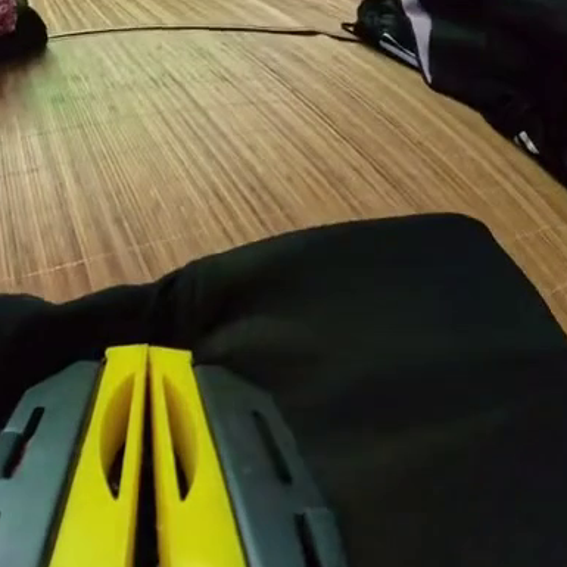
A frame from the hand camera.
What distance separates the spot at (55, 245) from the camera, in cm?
27.7 cm or so.
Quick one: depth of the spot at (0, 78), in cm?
About 43.7 cm.
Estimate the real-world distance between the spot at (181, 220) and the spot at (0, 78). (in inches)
I get 14.9 in.
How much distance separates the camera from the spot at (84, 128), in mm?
The depth is 385 mm.
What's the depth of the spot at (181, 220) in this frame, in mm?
Around 323 mm.
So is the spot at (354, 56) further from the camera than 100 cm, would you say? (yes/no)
No
